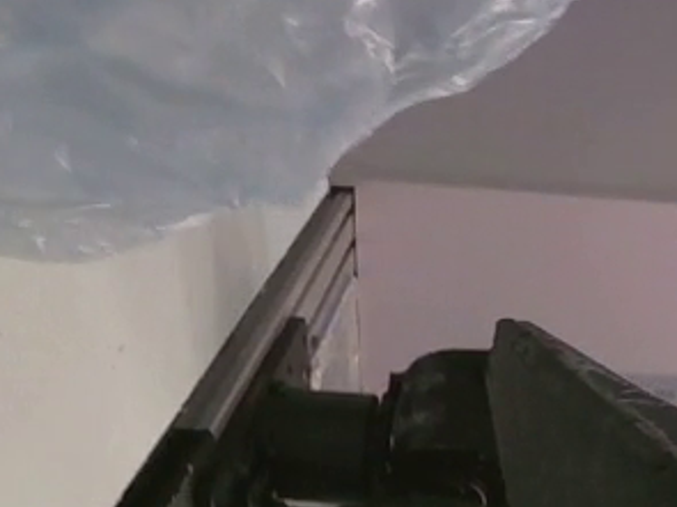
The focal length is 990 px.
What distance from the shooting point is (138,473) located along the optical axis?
0.429 meters

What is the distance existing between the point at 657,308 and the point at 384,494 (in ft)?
1.295

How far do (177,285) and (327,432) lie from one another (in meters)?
0.138

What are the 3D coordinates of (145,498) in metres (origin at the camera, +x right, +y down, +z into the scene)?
(-0.086, 0.108, 0.430)

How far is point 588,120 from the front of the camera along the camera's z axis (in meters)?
0.430

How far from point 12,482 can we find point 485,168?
0.258 metres

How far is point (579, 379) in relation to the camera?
11.8 cm

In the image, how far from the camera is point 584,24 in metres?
0.401

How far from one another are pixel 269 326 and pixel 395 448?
0.393 feet

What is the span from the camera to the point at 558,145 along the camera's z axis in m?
0.443

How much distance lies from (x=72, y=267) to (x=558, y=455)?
245 mm

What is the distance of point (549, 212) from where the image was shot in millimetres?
807

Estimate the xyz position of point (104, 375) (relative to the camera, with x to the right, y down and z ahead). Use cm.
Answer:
(-8.9, 4.6, 36.9)

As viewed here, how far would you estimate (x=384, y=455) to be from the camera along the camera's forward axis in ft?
1.705

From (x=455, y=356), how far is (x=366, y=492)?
0.280 feet

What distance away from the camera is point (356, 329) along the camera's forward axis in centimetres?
86.0

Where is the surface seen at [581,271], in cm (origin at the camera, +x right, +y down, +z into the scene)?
(19.3, 1.4, 82.2)

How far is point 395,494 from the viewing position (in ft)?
1.669
